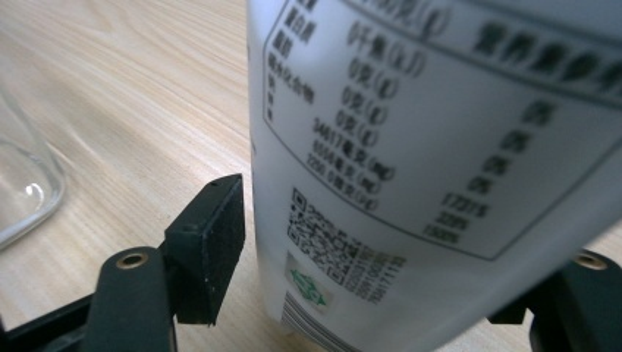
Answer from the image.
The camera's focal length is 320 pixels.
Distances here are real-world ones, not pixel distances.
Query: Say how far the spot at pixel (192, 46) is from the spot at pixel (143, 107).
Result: They're about 7.6 centimetres apart.
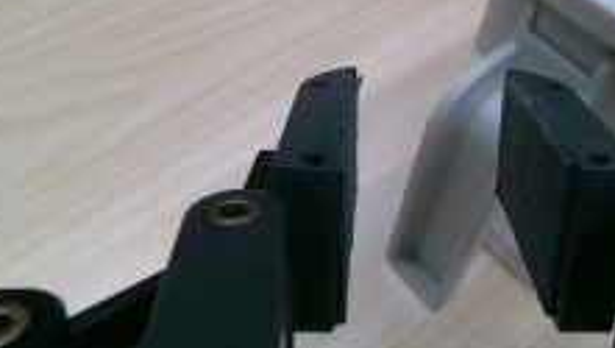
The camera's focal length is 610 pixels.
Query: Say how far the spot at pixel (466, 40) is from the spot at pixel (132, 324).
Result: They're about 21.7 centimetres apart.
